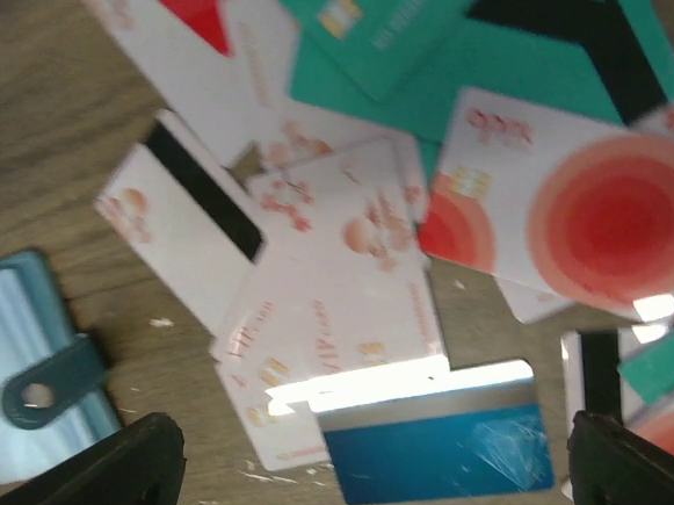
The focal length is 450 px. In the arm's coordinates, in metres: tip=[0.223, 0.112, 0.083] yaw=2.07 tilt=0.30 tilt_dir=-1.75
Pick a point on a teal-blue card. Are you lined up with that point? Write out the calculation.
Teal-blue card: pixel (594, 58)
Where the gripper would land: (423, 326)
Error right in the picture ≈ 0.047 m
Error up in the picture ≈ 0.086 m
Picture right, in the arm's axes = (cos(yaw), sin(yaw)) = (cos(2.07), sin(2.07)) = (-0.479, 0.878)
Picture up, in the arm's axes = (-sin(yaw), cos(yaw)) = (-0.878, -0.479)
Move = error right × picture right + error up × picture up = 0.047 × (-0.479, 0.878) + 0.086 × (-0.878, -0.479) = (-0.098, 0.000) m
Target = tip + move = (0.223, 0.112) + (-0.098, 0.000) = (0.125, 0.112) m
Length of the move = √((-0.098)² + 0.000²) = 0.098 m
Lined up (within 0.02 m)? 0.098 ≥ 0.02, so no
